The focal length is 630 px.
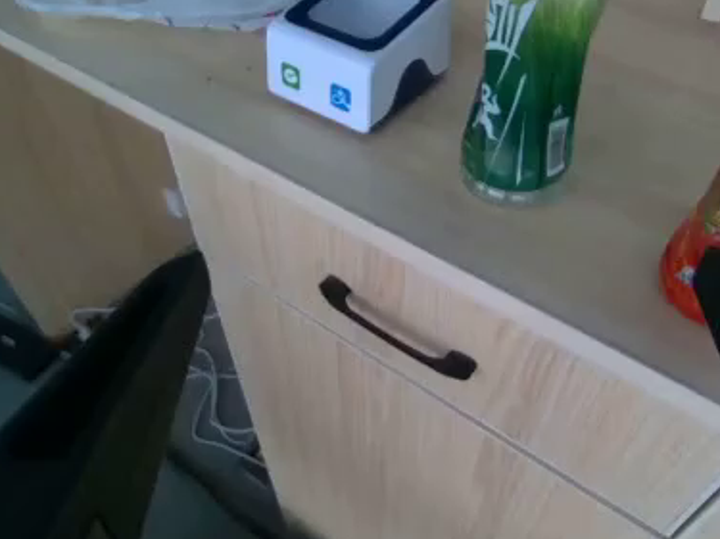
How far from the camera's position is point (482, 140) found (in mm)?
378

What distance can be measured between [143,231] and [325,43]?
4.108 feet

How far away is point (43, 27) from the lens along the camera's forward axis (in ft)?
1.915

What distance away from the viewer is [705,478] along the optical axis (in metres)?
0.341

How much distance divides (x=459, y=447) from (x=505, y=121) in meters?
0.302

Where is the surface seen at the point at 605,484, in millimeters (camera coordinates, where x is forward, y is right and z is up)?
(419, 169, -149)

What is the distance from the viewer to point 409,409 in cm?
55.4

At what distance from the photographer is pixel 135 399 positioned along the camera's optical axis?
9.1 centimetres

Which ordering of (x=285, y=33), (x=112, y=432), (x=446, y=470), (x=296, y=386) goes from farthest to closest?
(x=296, y=386) → (x=446, y=470) → (x=285, y=33) → (x=112, y=432)

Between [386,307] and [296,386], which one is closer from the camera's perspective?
[386,307]

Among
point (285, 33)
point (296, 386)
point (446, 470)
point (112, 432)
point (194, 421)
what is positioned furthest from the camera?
point (194, 421)

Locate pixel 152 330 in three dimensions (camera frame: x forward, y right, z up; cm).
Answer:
(10.1, -3.2, -1.0)

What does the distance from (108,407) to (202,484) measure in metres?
1.473

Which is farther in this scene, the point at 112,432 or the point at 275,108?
the point at 275,108

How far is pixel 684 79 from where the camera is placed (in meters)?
0.502

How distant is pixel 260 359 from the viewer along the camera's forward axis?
750mm

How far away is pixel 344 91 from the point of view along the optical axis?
0.439 m

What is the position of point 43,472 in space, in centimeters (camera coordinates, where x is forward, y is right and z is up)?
(7.5, -3.7, -2.4)

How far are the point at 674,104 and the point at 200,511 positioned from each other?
1293mm

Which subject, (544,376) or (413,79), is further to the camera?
(413,79)

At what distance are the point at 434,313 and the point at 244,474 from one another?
1.159 m

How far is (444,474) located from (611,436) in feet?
0.889

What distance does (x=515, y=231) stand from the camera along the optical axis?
405mm
